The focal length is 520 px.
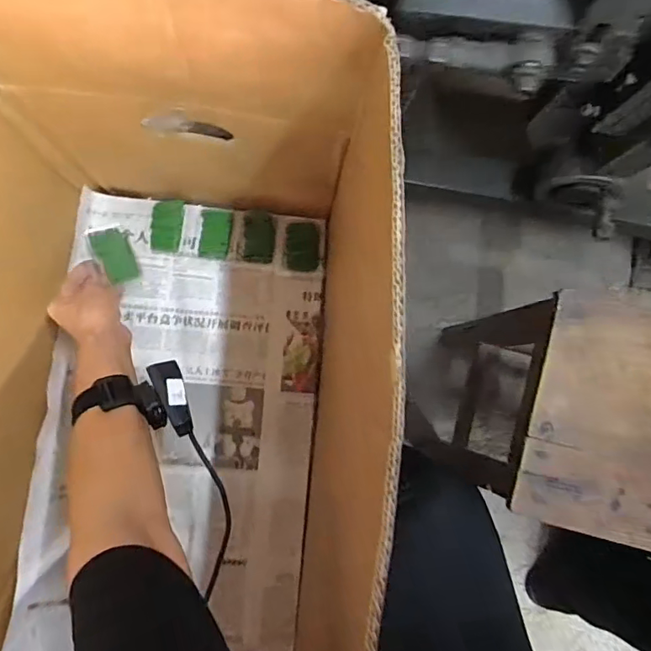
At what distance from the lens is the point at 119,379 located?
473 mm

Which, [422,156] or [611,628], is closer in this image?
[611,628]

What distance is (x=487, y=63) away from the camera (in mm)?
473

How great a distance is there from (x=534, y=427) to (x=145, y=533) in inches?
16.14

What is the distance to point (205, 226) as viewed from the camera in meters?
0.677

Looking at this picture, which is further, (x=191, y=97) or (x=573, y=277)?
(x=573, y=277)

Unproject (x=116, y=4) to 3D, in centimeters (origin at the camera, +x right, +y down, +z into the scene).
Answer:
(-13.2, -20.2, 32.6)

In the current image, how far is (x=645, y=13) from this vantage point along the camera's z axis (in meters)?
0.459

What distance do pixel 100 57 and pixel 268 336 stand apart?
1.177 ft

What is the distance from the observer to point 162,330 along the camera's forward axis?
2.164ft

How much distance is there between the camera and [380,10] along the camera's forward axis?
0.978 feet

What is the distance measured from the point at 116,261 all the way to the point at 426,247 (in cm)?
66.3

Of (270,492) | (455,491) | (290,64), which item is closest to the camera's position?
(290,64)

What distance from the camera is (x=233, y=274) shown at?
0.660 metres

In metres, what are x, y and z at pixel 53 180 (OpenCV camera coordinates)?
(-0.298, -0.159, 0.568)

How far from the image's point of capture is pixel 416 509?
1.644 ft

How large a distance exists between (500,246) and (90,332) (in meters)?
0.876

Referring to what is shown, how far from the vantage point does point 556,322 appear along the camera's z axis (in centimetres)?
58.2

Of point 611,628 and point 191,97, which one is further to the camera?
point 611,628

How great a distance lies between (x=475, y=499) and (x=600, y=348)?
0.727ft

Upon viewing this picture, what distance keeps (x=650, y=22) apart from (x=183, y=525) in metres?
0.722

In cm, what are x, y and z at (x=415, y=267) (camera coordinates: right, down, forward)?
(19.3, -12.6, 111.7)

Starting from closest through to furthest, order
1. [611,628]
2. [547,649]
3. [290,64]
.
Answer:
[290,64], [611,628], [547,649]
